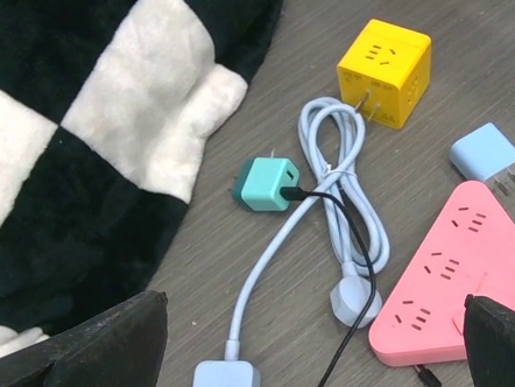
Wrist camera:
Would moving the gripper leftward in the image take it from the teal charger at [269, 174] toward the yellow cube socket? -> no
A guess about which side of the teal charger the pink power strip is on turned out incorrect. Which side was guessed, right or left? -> left
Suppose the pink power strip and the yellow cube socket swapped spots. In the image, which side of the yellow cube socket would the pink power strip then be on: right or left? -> left
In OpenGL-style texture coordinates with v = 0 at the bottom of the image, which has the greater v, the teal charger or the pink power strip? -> the teal charger
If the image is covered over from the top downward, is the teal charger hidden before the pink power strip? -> yes
